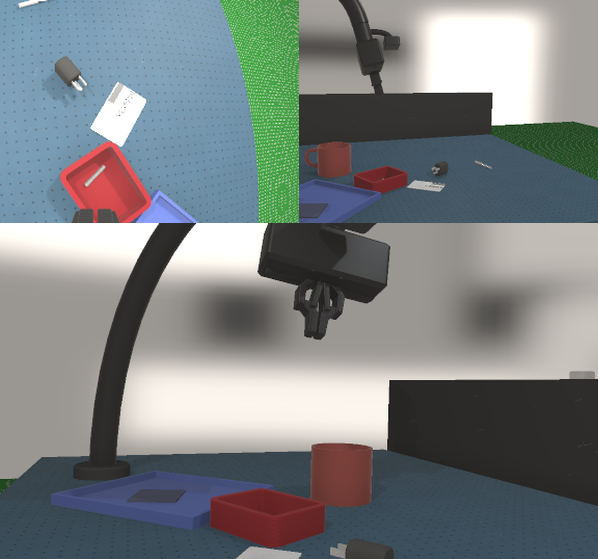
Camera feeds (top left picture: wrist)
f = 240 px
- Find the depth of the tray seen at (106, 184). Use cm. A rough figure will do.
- The depth is 32 cm.
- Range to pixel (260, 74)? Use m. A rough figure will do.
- Pixel (260, 74) sits about 1.66 m away.
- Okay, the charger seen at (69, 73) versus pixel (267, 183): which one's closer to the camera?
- The closer one is the charger seen at (69, 73).
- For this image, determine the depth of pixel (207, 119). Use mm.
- Approximately 419 mm.
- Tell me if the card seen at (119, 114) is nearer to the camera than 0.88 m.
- yes
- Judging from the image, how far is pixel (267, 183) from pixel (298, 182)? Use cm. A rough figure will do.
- 43 cm
